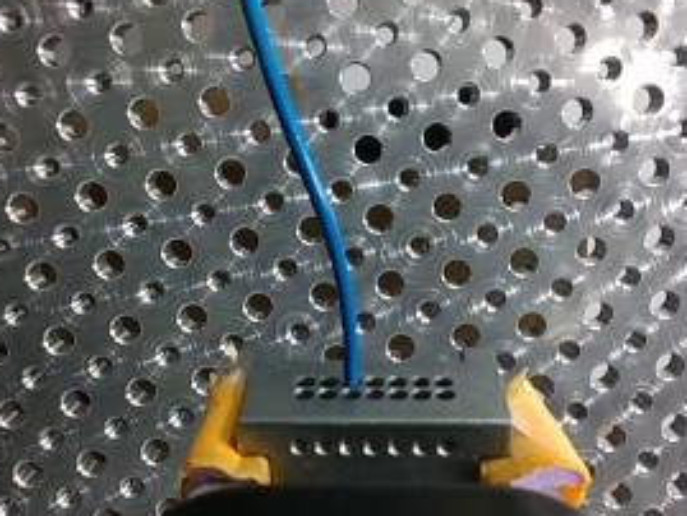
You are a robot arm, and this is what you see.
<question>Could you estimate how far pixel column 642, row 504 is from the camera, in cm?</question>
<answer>24.1</answer>
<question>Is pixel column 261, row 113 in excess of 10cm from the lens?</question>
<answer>Yep.</answer>
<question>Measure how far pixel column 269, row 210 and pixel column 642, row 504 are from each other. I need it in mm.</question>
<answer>150</answer>
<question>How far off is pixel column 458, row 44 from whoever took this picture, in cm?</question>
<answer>21.6</answer>
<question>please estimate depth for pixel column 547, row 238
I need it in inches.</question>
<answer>8.9</answer>
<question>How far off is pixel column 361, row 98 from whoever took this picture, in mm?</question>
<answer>219</answer>
